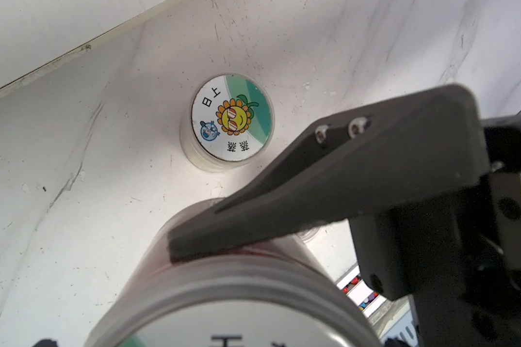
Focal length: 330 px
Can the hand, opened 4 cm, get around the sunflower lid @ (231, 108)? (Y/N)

N

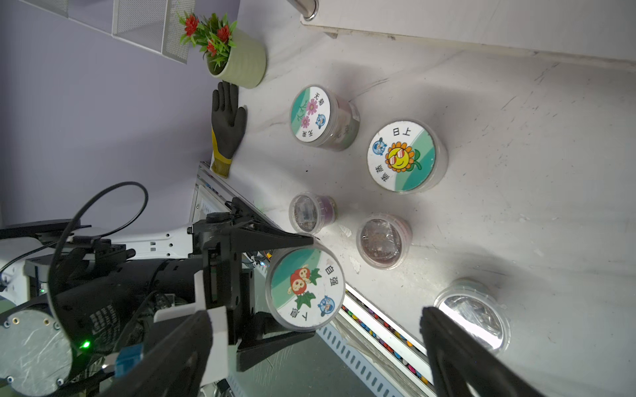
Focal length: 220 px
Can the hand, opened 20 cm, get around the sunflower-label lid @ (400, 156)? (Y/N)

Y

